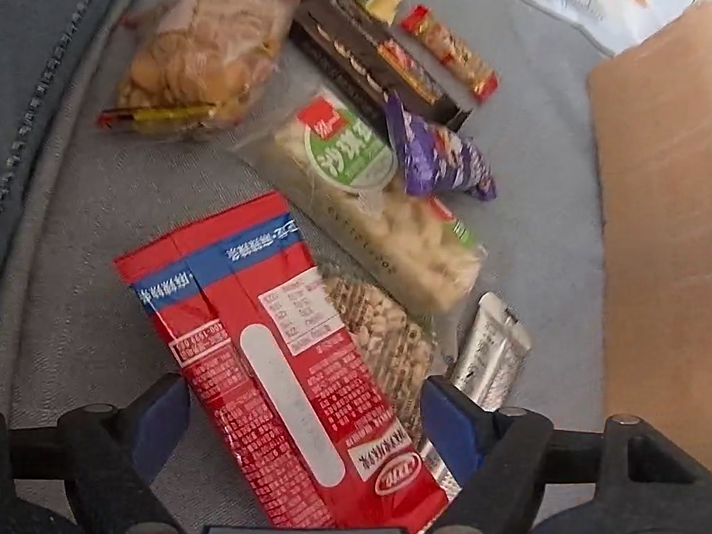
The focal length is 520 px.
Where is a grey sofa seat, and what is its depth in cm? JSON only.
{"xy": [78, 281], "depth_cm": 19.1}
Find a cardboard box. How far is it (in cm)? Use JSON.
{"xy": [703, 247], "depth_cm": 22.6}
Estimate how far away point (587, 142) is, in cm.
32.7
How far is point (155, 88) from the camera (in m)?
0.196
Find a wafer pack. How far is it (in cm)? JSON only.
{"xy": [386, 338], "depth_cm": 20.0}
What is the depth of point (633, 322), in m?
0.266
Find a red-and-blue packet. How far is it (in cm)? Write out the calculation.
Position in the image: (268, 351)
Edge pixels: (215, 423), (355, 347)
Size in pixels = sqrt((355 - 215)^2 + (423 - 347)^2) = 159 px
Real size: about 5.2 cm
Depth = focal length * real size / size in pixels = 520 * 5.2 / 159 = 17.0 cm
